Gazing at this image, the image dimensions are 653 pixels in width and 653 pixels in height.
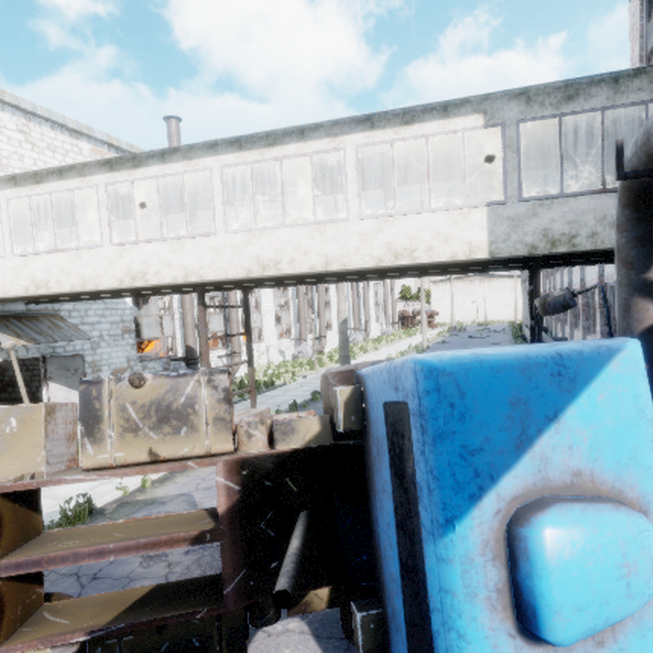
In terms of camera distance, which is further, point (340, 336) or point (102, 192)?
point (340, 336)

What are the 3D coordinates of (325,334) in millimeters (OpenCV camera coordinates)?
(91, 748, 40400)

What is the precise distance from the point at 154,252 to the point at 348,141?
5356 millimetres

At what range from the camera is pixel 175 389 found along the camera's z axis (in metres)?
4.94

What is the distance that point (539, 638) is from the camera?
2720mm

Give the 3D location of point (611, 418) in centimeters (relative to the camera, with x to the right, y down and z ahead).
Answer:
(195, 63, 313)

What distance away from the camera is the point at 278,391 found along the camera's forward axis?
23162 millimetres

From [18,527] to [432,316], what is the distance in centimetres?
7678

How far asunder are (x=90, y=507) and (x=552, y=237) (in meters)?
10.1

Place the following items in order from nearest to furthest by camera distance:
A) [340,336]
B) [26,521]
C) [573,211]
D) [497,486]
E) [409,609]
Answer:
1. [497,486]
2. [409,609]
3. [26,521]
4. [573,211]
5. [340,336]

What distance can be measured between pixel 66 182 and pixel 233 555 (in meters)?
11.6

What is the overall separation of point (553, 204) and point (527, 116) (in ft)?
5.66

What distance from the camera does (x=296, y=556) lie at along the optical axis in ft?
11.5

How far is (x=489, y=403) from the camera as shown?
3017mm

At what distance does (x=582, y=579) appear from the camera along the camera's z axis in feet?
8.64

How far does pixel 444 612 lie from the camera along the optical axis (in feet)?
9.70

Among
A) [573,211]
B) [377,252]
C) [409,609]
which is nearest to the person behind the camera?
[409,609]

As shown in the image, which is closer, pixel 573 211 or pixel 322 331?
pixel 573 211

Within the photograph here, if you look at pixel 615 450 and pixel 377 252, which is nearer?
pixel 615 450

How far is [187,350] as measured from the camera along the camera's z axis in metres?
23.9

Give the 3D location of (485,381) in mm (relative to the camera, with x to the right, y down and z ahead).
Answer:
(1029, 359, 3037)

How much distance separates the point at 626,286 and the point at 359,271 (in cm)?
619

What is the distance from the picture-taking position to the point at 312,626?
18.1 ft
